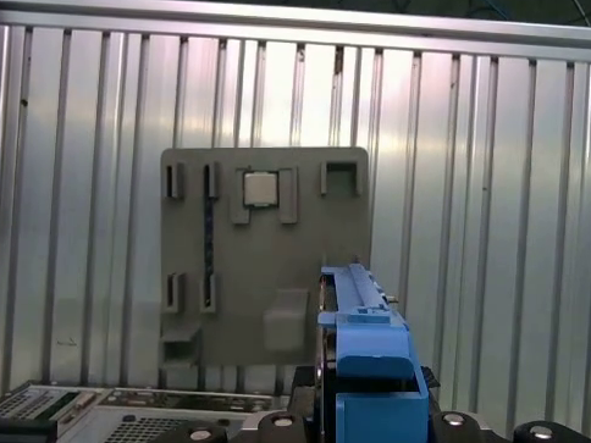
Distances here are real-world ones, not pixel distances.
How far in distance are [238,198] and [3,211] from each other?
246mm

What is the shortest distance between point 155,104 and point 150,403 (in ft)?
0.959

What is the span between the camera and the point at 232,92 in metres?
0.497

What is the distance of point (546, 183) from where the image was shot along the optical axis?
0.481m

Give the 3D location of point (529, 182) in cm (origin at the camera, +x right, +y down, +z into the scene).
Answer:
(24.1, -4.0, 48.3)

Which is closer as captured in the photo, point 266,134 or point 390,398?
point 390,398

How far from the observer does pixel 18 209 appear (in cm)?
51.2

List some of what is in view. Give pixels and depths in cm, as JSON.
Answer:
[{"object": "disk", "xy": [360, 361], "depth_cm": 12.1}, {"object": "grey fixture plate", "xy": [265, 270], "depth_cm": 49.2}, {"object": "small chip", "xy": [260, 187], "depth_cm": 48.0}]

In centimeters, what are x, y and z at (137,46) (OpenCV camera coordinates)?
(-16.2, -17.9, 50.0)

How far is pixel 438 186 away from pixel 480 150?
0.057 metres

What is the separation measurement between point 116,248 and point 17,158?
138 millimetres

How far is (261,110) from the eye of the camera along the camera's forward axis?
0.496 meters

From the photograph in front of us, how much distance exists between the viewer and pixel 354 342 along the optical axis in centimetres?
12.6

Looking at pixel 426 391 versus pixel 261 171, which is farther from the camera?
pixel 261 171

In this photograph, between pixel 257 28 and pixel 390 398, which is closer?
pixel 390 398

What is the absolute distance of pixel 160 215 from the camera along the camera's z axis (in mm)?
504

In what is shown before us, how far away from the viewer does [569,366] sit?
0.485 m

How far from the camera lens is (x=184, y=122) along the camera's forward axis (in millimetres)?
500
